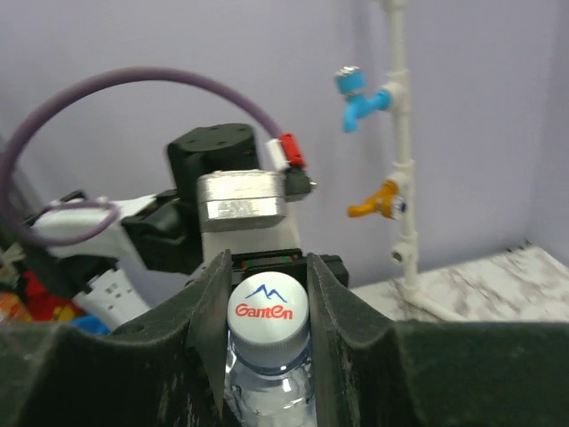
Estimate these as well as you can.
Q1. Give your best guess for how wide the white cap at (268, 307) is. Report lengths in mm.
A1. around 27 mm

